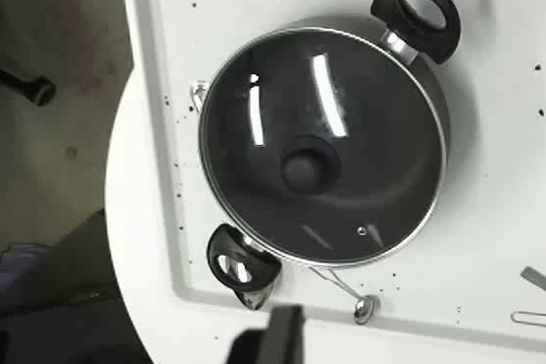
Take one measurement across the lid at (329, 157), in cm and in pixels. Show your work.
Actual span ≈ 24.7 cm
Edges: (248, 48), (396, 246)
Apparent span = √((396 − 248)² + (246 − 48)²) = 247 px
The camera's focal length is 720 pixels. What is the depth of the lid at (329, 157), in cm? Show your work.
Distance from the camera = focal length × actual span ÷ apparent span = 720 × 24.7 ÷ 247 = 72.0 cm
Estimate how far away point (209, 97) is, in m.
0.721
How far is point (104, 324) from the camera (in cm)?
133.3
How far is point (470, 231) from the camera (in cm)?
83.0
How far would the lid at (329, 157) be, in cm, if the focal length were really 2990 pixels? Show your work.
Distance from the camera = focal length × actual span ÷ apparent span = 2990 × 24.7 ÷ 247 = 299.0 cm
